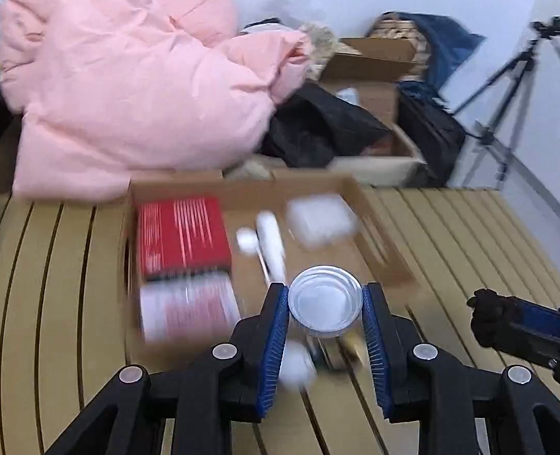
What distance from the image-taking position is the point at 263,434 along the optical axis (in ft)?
0.828

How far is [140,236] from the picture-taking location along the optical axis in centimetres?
32.8

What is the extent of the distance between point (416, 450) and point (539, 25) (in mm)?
1212

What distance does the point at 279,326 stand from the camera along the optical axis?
0.100 m

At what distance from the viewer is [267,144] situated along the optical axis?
48.6cm

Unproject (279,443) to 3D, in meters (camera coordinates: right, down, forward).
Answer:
(-0.008, 0.202, 0.248)

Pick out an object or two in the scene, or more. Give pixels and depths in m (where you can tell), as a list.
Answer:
- shallow brown cardboard tray [381,239]: 0.380 m
- round clear plastic lid [325,301]
- red rectangular box [184,237]: 0.340 m
- white oblong plastic bottle [271,246]: 0.372 m
- big pink puffy jacket [131,100]: 0.309 m
- small white round cap [247,240]: 0.386 m

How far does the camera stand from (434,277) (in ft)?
1.385

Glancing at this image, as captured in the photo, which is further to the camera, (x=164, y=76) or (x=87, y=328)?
(x=164, y=76)

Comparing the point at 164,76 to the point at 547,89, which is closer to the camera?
the point at 164,76

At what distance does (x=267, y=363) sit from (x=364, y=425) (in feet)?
0.873

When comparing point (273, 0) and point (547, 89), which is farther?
point (547, 89)

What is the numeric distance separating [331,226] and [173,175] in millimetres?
207

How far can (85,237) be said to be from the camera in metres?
0.351

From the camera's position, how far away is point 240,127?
39.1 cm

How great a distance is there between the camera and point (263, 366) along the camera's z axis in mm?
78

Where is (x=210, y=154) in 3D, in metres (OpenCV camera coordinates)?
(-0.088, -0.091, 0.385)

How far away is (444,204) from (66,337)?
25.05 inches
